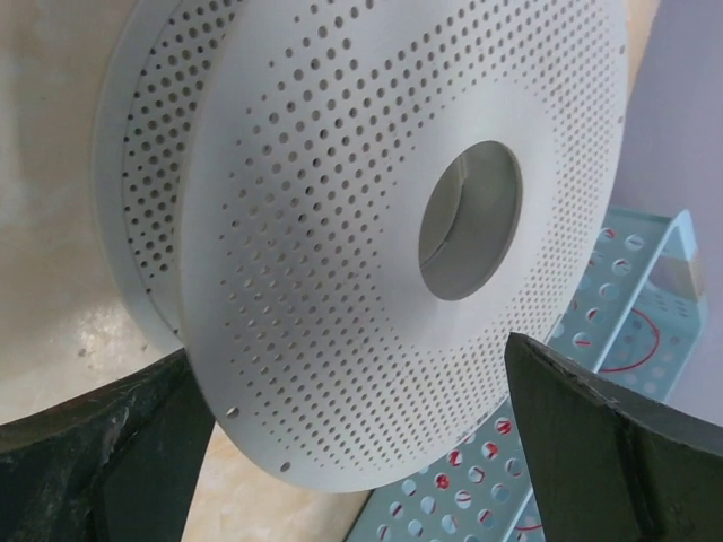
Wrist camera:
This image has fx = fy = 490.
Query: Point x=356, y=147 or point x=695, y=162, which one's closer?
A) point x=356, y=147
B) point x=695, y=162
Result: A) point x=356, y=147
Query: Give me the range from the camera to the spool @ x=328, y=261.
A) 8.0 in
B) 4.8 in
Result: B) 4.8 in
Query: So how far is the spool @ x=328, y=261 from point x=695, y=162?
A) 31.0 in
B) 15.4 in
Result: B) 15.4 in
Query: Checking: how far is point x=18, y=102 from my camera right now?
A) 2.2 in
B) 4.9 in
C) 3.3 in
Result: B) 4.9 in
